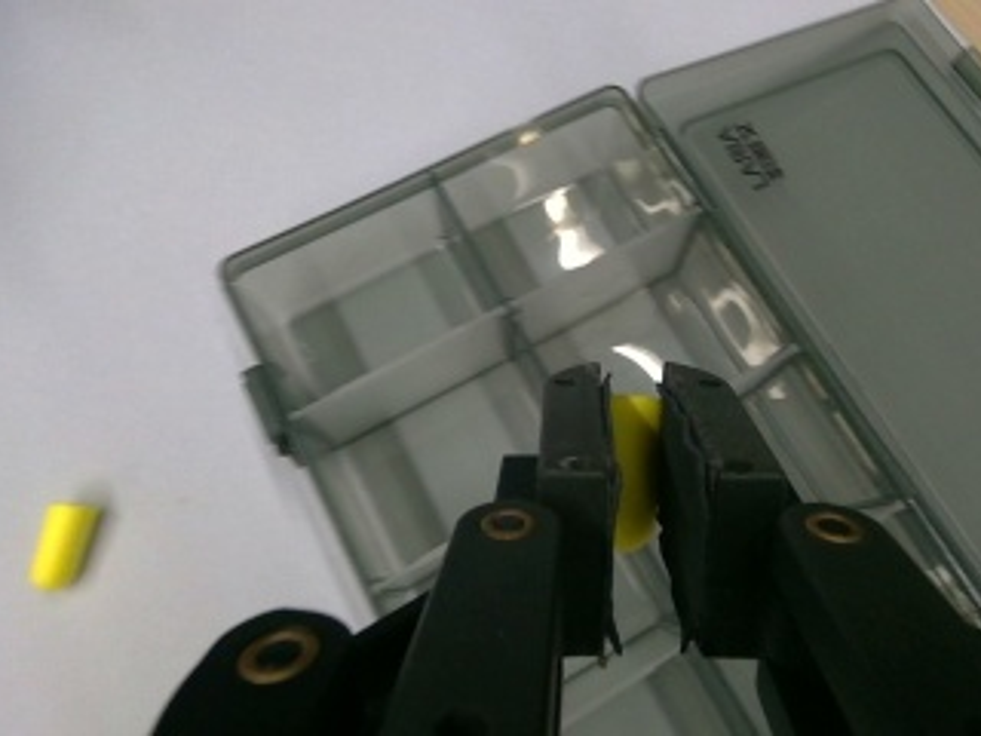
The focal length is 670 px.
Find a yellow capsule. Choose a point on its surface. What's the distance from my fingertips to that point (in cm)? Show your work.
Where the fingertips would meet: pixel (615, 406), depth ≈ 11.2 cm
Yellow capsule: pixel (68, 516), depth ≈ 19.0 cm
Forward = object depth − fingertip depth = 19.0 − 11.2 = 7.8 cm
Right of the fingertips ≈ -15.1 cm
Down from the fingertips ≈ 3.6 cm
Distance = √(forward² + right² + down²) = √(7.8² + (-15.1)² + 3.6²) = 17.4 cm
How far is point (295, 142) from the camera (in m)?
0.240
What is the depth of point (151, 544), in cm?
20.0
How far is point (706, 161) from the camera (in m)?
0.223
